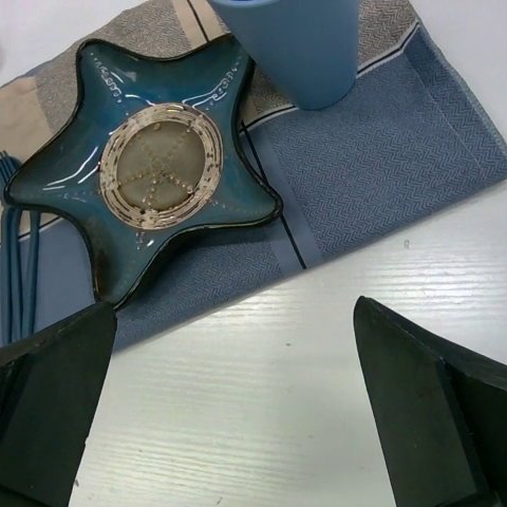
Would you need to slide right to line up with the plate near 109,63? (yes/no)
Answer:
no
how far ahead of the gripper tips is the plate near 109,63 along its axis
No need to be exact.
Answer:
25 cm
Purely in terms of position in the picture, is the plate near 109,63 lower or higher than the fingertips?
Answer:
higher
